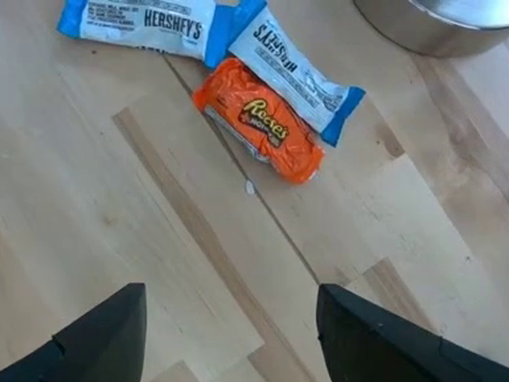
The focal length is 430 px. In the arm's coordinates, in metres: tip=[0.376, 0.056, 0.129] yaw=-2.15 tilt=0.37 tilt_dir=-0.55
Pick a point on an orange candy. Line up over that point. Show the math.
Orange candy: at (233, 98)
Going straight down, the gripper lands at: (224, 269)
Gap right in the image ~ 0.005 m
Gap up in the image ~ 0.091 m
Image right, in the arm's axes = (cos(yaw), sin(yaw)) = (cos(-2.15), sin(-2.15)) = (-0.547, -0.837)
Image up, in the arm's axes = (-sin(yaw), cos(yaw)) = (0.837, -0.547)
Move = gap right * image right + gap up * image up = 0.005 * (-0.547, -0.837) + 0.091 * (0.837, -0.547) = (0.073, -0.054) m
New position = tip + move = (0.376, 0.056) + (0.073, -0.054) = (0.449, 0.002) m
Length of the move = sqrt(0.073**2 + (-0.054)**2) = 0.091 m
Lined up already (within 0.02 m)? 0.091 >= 0.02, so no
